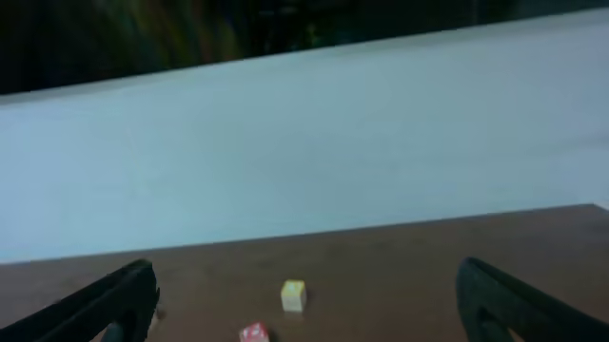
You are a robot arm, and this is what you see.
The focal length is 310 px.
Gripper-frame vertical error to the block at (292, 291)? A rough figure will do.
down: 11 in
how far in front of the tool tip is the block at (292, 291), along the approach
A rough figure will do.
approximately 10 in
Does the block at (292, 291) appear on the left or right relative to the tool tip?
left
